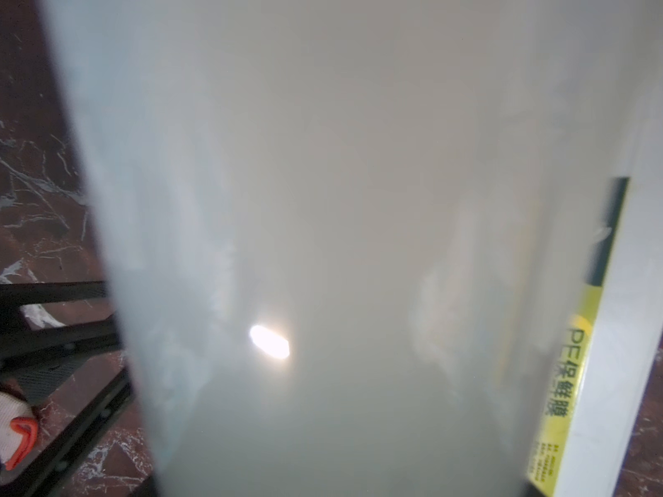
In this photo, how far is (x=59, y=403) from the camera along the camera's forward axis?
0.248 m

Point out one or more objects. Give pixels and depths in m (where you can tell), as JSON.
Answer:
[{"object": "roll", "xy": [329, 215]}, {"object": "lid", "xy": [631, 301], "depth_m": 0.106}]

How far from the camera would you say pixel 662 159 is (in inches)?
3.62

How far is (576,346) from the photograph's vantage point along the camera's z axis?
115 mm

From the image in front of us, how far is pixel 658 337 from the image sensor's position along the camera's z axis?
108 mm

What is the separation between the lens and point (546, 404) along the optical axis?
0.411 ft

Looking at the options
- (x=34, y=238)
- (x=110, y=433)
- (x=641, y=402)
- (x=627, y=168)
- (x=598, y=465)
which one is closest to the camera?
(x=627, y=168)

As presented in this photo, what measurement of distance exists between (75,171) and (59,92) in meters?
0.043

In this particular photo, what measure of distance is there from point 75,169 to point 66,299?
76 mm

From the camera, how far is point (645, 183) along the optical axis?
9.5 cm

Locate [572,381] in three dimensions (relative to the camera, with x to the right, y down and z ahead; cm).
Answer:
(10.4, 5.4, 12.0)

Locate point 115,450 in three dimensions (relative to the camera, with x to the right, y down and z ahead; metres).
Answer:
(-0.192, 0.167, 0.251)

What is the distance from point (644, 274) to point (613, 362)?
37 millimetres

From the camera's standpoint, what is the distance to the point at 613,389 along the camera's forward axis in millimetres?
117

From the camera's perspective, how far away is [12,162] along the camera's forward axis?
0.613ft

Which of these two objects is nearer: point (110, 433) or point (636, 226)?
point (636, 226)

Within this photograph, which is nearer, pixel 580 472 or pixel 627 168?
pixel 627 168
